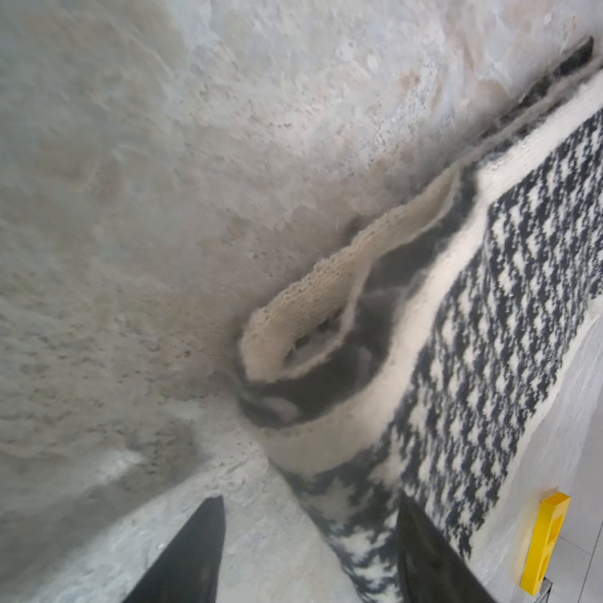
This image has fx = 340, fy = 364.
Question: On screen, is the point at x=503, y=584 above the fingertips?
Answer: no

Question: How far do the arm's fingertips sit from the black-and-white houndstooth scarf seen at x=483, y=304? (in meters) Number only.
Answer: 0.131

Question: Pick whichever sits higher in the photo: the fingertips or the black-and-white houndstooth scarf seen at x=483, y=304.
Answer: the black-and-white houndstooth scarf seen at x=483, y=304

